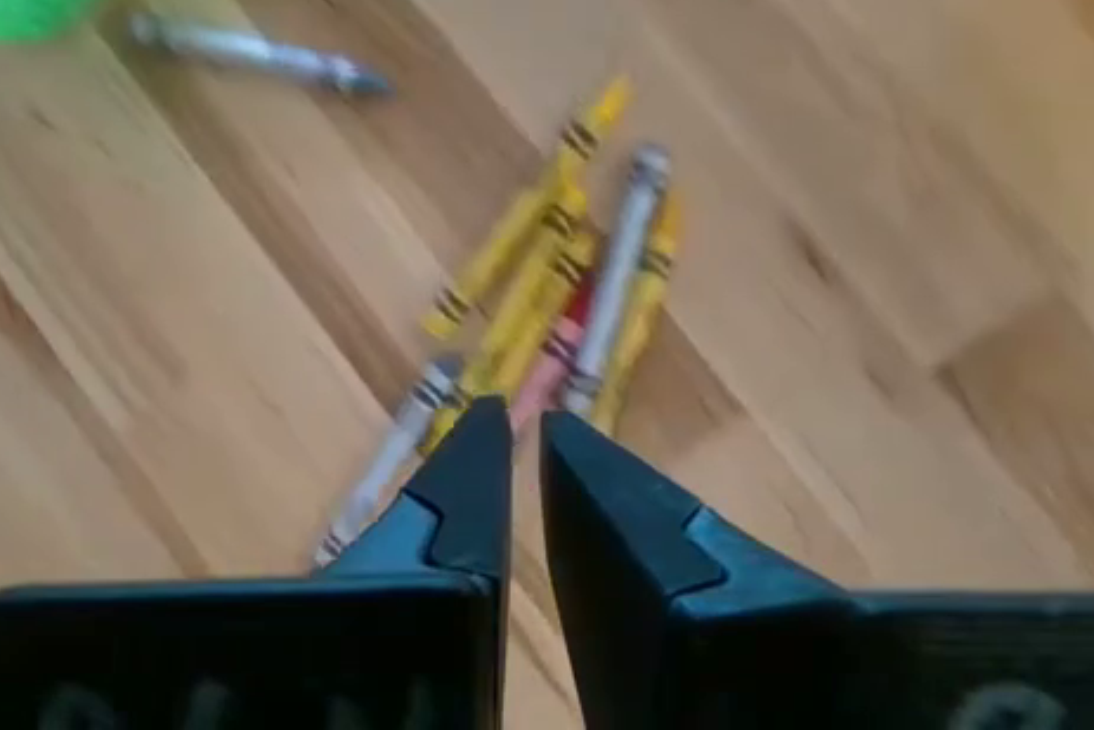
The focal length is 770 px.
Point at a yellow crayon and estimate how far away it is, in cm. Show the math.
Location: (587, 128)
Opposite edges: (432, 335), (625, 80)
Apparent span = √((625 − 432)² + (335 − 80)²) = 320 px
Actual span ≈ 9.3 cm
Depth = focal length × actual span / apparent span = 770 × 9.3 / 320 = 22.4 cm
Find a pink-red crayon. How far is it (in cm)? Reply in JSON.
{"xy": [556, 360], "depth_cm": 22.6}
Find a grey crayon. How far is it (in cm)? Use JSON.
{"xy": [235, 48], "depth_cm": 24.7}
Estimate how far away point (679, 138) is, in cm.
21.7
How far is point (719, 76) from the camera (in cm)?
21.3
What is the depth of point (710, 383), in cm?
22.1
